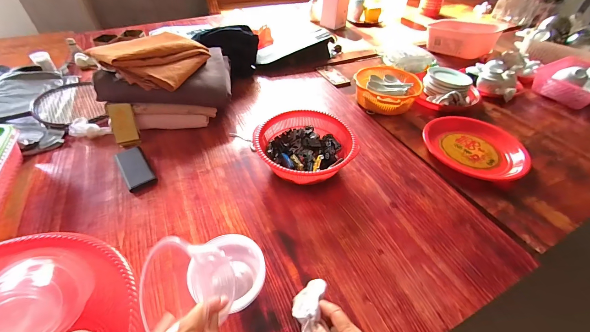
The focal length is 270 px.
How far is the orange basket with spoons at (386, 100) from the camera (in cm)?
87.4
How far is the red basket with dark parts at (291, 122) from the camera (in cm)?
66.4
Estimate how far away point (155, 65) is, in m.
0.700
